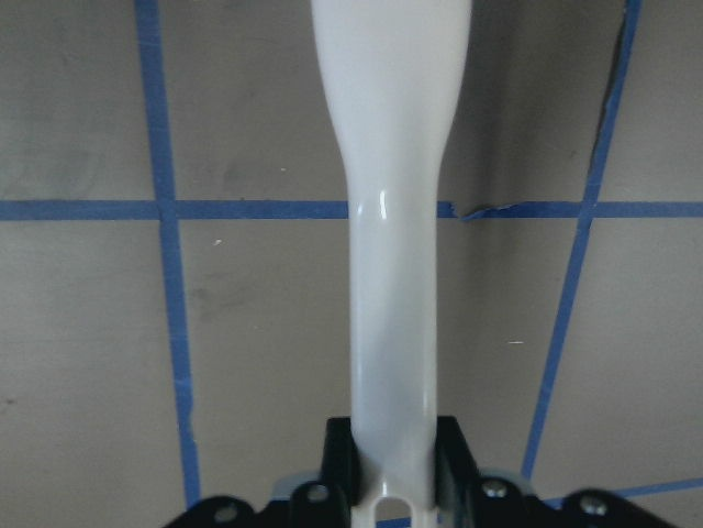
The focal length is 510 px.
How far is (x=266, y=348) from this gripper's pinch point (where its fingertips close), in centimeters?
15.0

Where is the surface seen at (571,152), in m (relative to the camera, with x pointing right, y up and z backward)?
(0.120, 0.061, -0.285)

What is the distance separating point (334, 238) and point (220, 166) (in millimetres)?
70

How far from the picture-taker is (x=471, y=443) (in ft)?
1.159

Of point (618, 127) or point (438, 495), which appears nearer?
point (438, 495)

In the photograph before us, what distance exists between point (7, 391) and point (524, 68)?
1.067 ft

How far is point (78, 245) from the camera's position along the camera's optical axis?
0.829 ft

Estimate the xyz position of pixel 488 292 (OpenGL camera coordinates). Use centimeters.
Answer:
(7.9, -1.9, -31.0)

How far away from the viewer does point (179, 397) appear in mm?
296

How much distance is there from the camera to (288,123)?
25.0 centimetres

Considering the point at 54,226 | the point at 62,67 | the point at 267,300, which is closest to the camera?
the point at 62,67

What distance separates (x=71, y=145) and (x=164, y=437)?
17.4 cm

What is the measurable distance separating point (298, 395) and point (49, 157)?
185 mm

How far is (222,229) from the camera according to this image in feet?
0.865

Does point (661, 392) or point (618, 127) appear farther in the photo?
point (661, 392)

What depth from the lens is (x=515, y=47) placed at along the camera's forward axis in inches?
10.14

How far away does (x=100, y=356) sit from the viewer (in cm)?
27.7

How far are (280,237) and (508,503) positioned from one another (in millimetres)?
191

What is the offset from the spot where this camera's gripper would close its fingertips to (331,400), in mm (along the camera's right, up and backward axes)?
(-28, -28, -158)

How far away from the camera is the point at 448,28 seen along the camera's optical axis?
0.121 m

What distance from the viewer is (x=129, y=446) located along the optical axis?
0.989ft

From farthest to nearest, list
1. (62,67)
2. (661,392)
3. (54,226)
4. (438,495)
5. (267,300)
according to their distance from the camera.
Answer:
(661,392) > (267,300) > (54,226) > (62,67) > (438,495)

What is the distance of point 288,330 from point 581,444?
9.48 inches

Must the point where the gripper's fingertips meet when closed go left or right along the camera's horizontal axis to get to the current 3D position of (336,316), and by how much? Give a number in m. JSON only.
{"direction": "left", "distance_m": 0.023}

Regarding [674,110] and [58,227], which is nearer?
[58,227]

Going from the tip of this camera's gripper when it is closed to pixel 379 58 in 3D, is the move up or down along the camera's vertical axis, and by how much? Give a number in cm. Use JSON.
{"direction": "up", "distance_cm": 10.7}

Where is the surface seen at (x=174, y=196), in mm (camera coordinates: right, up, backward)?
(-92, 32, -253)
